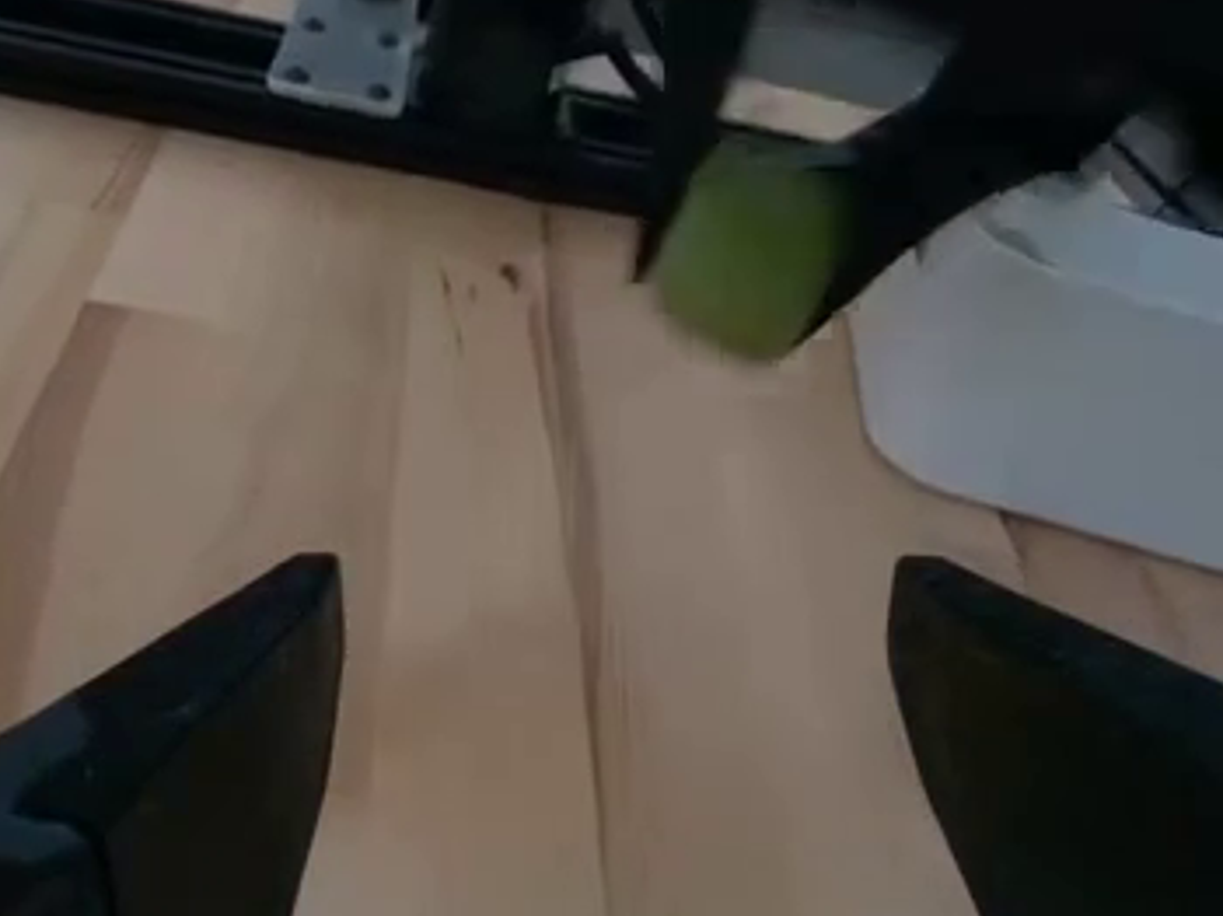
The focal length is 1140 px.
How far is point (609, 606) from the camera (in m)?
0.277
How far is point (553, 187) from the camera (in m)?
0.431
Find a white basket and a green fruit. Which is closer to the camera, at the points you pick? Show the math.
White basket: pixel (1140, 379), depth ≈ 30.8 cm
Green fruit: pixel (753, 239), depth ≈ 24.2 cm
Depths: 24.2 < 30.8
Answer: green fruit
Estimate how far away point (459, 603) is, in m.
0.265
